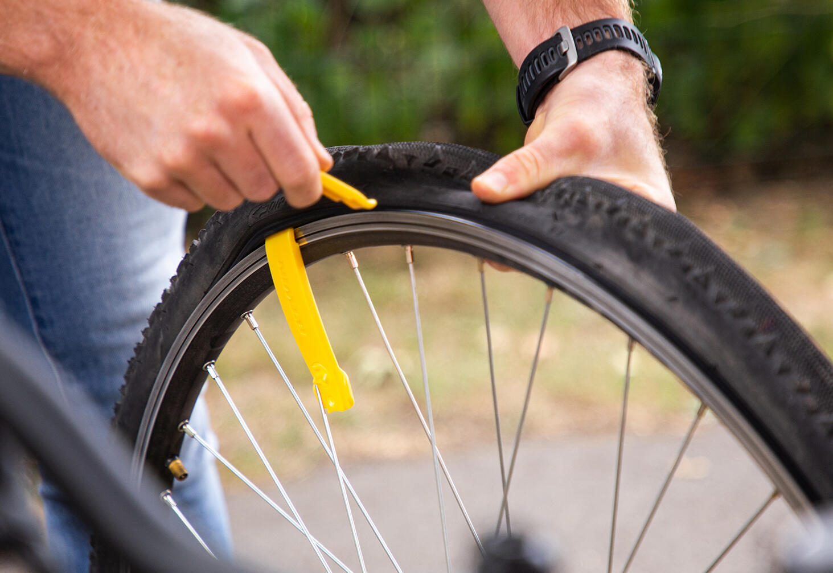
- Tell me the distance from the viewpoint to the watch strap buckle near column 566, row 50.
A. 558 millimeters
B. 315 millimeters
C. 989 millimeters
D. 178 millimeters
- A
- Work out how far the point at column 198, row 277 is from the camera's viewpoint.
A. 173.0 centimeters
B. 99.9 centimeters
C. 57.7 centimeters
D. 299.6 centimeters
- C
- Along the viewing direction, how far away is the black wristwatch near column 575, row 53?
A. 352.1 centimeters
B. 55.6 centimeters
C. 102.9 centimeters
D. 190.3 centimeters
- B
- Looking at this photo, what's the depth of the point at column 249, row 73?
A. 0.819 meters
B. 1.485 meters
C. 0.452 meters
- C
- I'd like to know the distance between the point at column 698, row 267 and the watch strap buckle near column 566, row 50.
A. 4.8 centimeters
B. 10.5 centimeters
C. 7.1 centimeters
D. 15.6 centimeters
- D
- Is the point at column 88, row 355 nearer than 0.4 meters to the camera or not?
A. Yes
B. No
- B
